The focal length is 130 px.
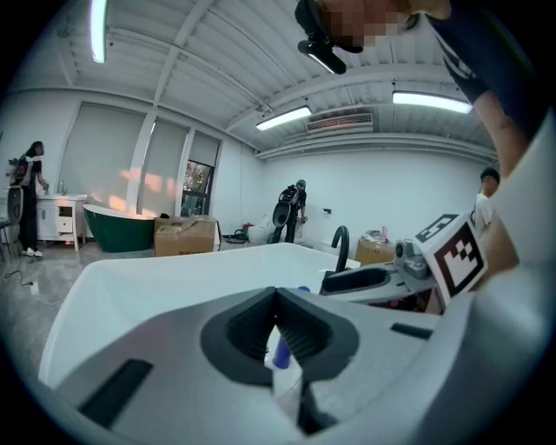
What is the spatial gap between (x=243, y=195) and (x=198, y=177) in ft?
4.208

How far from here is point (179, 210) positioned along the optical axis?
2391 millimetres

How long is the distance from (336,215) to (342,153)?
4.667 feet

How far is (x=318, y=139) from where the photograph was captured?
2.372m

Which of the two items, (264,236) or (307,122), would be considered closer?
(307,122)

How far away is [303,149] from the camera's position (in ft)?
9.059

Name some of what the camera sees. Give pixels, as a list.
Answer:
- bottle (282,355)

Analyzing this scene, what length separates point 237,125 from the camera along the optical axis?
2372mm

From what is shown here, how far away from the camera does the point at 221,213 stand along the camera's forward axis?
10.339ft

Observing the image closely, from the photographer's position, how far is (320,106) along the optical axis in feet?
5.862

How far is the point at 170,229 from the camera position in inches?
56.55

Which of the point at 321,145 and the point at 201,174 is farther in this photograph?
the point at 201,174

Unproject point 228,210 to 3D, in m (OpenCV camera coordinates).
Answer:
(-1.266, -0.309, 3.289)

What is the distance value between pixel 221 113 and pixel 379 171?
3.466 m

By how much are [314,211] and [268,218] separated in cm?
120.6

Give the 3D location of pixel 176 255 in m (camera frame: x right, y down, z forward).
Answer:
(-1.200, 0.392, 1.330)

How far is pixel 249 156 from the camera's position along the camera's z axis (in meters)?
3.511

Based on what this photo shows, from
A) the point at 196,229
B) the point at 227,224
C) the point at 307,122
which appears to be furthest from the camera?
the point at 227,224
